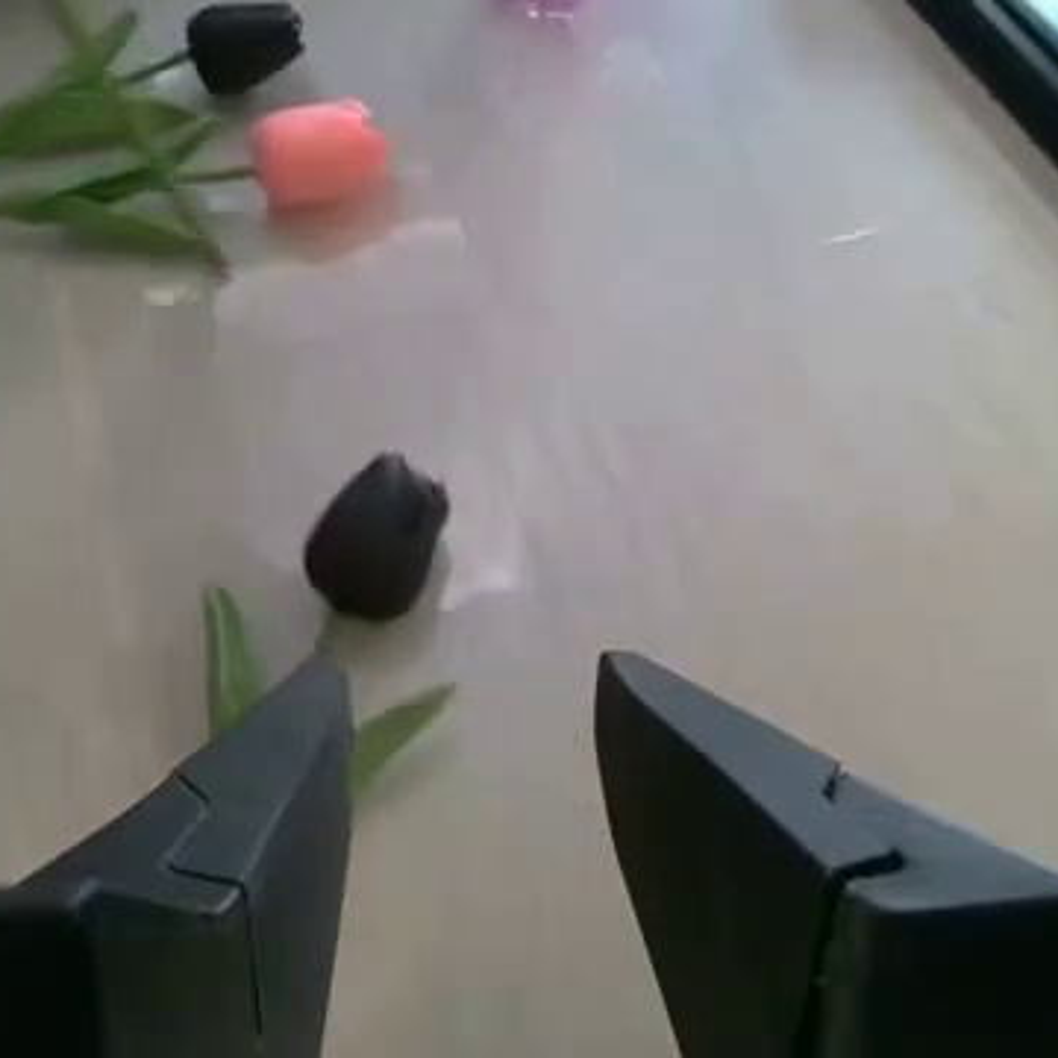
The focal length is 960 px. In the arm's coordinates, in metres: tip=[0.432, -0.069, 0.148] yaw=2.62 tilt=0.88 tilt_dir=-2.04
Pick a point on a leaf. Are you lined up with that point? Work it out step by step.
Leaf: at (389, 733)
Spot straight below the gripper: (486, 896)
Offset right in the picture ≈ -0.024 m
Offset up in the picture ≈ 0.042 m
Picture right, in the arm's axes = (cos(yaw), sin(yaw)) = (cos(2.62), sin(2.62)) = (-0.867, 0.498)
Picture up, in the arm's axes = (-sin(yaw), cos(yaw)) = (-0.498, -0.867)
Move = offset right · picture right + offset up · picture up = -0.024 · (-0.867, 0.498) + 0.042 · (-0.498, -0.867) = (0.000, -0.048) m
New position = tip + move = (0.432, -0.069) + (0.000, -0.048) = (0.432, -0.117) m
Distance to move = √(0.000² + (-0.048)²) = 0.048 m
Lined up (within 0.02 m)? 0.048 ≥ 0.02, so no
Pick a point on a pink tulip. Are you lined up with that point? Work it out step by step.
Pink tulip: at (321, 151)
Spot straight below the gripper: (486, 896)
Offset right in the picture ≈ -0.047 m
Offset up in the picture ≈ 0.244 m
Picture right, in the arm's axes = (cos(yaw), sin(yaw)) = (cos(2.62), sin(2.62)) = (-0.867, 0.498)
Picture up, in the arm's axes = (-sin(yaw), cos(yaw)) = (-0.498, -0.867)
Move = offset right · picture right + offset up · picture up = -0.047 · (-0.867, 0.498) + 0.244 · (-0.498, -0.867) = (-0.081, -0.235) m
New position = tip + move = (0.432, -0.069) + (-0.081, -0.235) = (0.351, -0.304) m
Distance to move = √((-0.081)² + (-0.235)²) = 0.249 m
Lined up (within 0.02 m)? 0.249 ≥ 0.02, so no
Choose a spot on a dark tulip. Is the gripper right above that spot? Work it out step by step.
Dark tulip: at (389, 512)
Spot straight below the gripper: (486, 896)
Offset right in the picture ≈ -0.022 m
Offset up in the picture ≈ 0.094 m
Picture right, in the arm's axes = (cos(yaw), sin(yaw)) = (cos(2.62), sin(2.62)) = (-0.867, 0.498)
Picture up, in the arm's axes = (-sin(yaw), cos(yaw)) = (-0.498, -0.867)
Move = offset right · picture right + offset up · picture up = -0.022 · (-0.867, 0.498) + 0.094 · (-0.498, -0.867) = (-0.028, -0.092) m
New position = tip + move = (0.432, -0.069) + (-0.028, -0.092) = (0.404, -0.161) m
Distance to move = √((-0.028)² + (-0.092)²) = 0.096 m
Lined up (within 0.02 m)? 0.096 ≥ 0.02, so no
